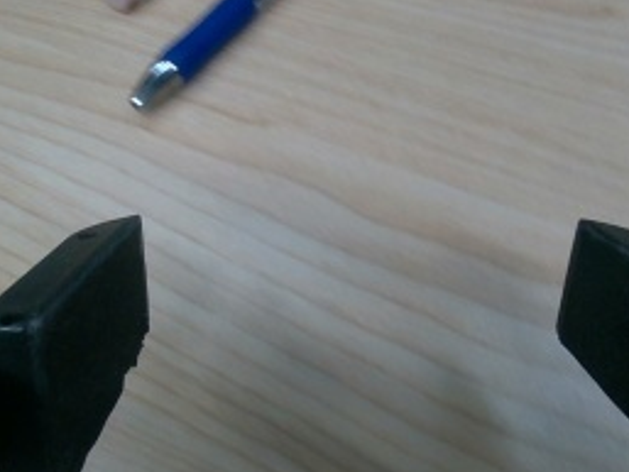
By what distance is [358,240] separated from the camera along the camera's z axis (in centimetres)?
13.9

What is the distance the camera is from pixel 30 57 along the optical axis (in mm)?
171

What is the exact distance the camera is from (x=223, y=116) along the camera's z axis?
159 mm

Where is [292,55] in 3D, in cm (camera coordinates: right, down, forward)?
(-0.7, -5.9, 17.2)

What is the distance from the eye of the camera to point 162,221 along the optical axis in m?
0.141

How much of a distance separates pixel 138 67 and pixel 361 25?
0.248 ft

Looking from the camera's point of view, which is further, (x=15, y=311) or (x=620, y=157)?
(x=620, y=157)

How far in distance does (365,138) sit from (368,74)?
0.026m

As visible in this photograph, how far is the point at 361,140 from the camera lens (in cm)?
15.5

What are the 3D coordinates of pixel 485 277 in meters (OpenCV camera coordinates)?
(0.043, 0.010, 0.135)

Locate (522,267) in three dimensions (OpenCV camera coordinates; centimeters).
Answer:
(5.3, 0.8, 13.6)

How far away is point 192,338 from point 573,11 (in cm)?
16.8

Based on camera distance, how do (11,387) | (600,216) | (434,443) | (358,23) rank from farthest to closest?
1. (358,23)
2. (600,216)
3. (434,443)
4. (11,387)

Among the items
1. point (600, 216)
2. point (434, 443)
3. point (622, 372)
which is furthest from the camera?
point (600, 216)

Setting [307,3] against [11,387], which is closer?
[11,387]

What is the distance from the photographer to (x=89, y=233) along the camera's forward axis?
0.086m

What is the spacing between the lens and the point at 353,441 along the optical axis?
0.115 meters

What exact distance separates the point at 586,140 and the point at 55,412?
15.3 cm

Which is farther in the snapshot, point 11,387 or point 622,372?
point 622,372

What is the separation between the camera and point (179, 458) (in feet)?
0.369

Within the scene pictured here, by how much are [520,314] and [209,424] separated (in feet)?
0.253

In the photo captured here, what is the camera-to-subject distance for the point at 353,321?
0.128 meters

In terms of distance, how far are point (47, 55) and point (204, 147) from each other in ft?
0.226
